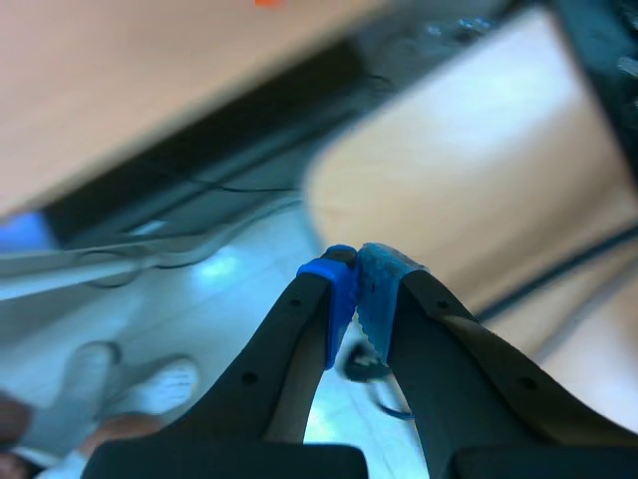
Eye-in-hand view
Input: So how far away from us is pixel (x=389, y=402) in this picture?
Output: 347 mm
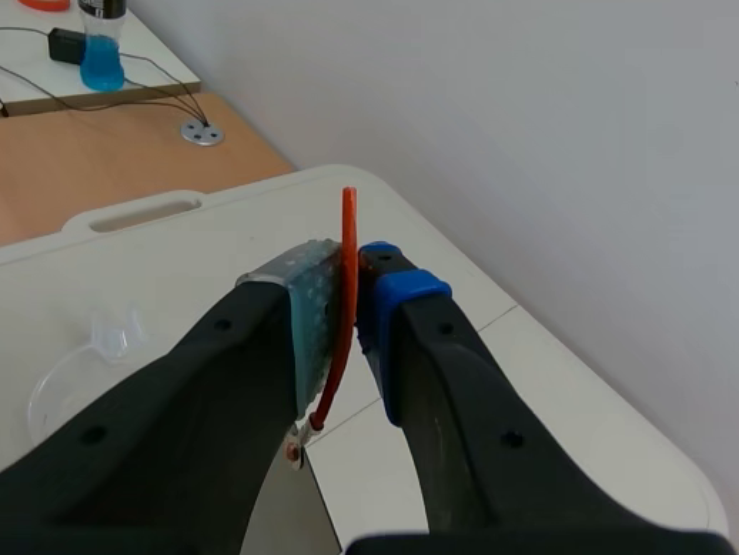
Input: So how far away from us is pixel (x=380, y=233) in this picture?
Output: 611 mm
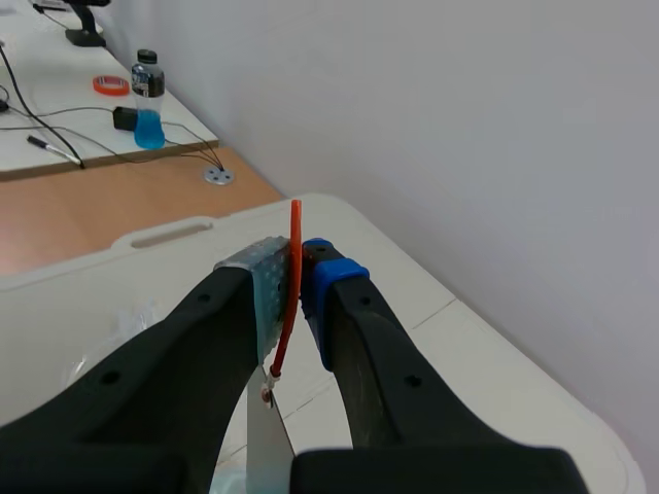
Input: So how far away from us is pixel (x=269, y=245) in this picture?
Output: 120 mm
